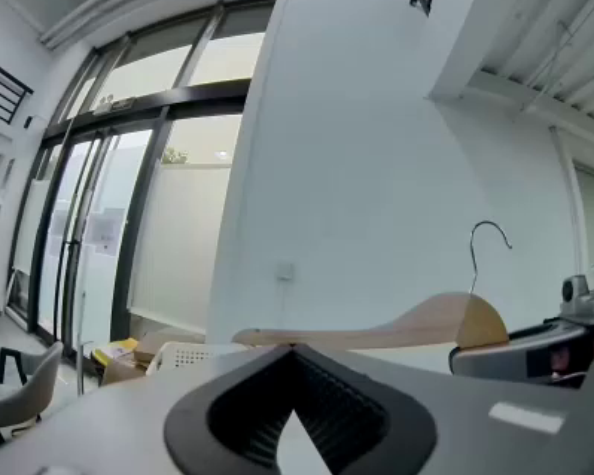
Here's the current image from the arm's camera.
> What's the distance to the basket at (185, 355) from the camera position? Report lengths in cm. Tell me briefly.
The basket at (185, 355) is at a depth of 64.5 cm.
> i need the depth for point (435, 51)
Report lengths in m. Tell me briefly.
From where the picture was taken, point (435, 51) is about 1.281 m away.
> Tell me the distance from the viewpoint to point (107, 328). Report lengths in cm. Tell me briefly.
Measured from the camera, point (107, 328) is 152.9 cm away.
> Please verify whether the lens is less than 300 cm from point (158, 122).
yes
